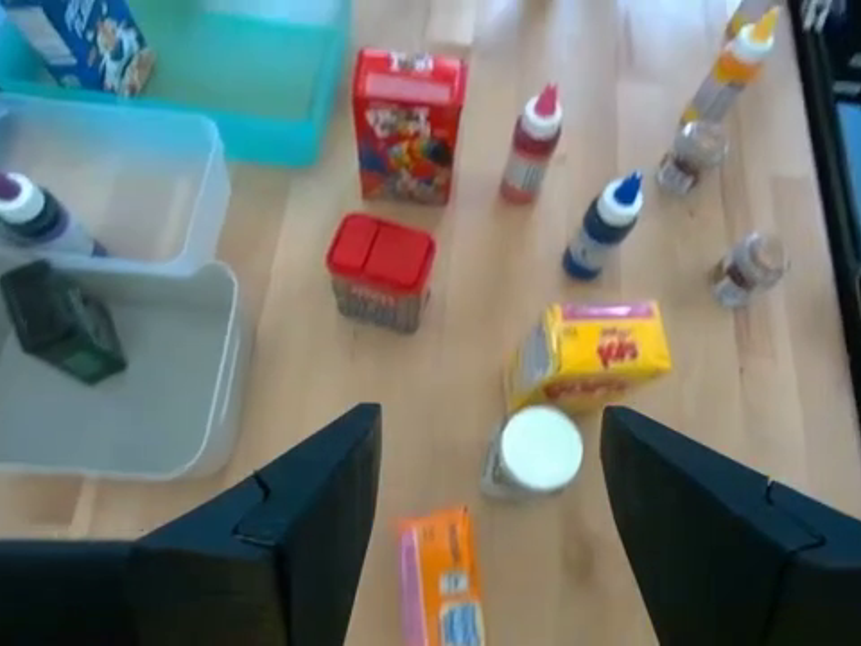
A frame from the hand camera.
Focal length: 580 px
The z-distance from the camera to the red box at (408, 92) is 37.9 cm.
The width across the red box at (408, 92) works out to 7.0 cm.
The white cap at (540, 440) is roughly 4.5 cm across.
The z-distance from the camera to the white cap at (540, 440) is 31.7 cm.
